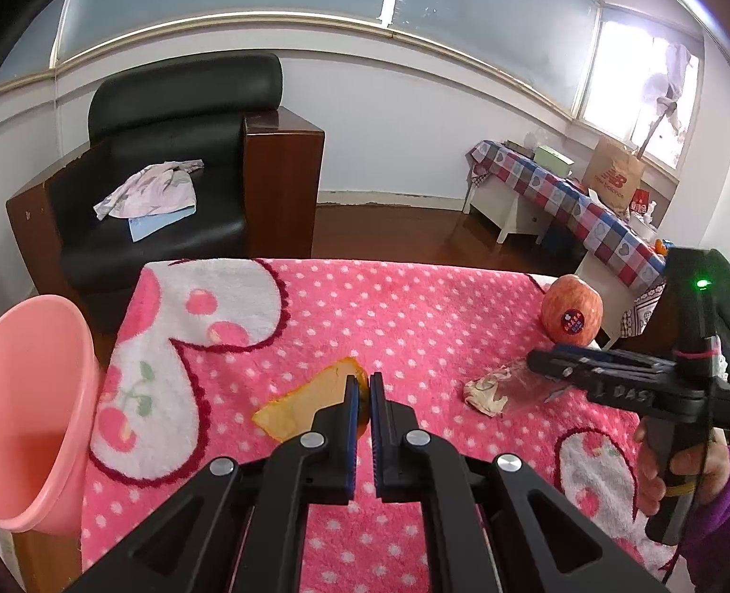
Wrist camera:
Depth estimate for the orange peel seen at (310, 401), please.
13.8 cm.
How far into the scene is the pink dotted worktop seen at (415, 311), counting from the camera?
The camera is 27.1 cm from the pink dotted worktop seen at (415, 311).
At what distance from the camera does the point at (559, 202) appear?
114.6 cm.
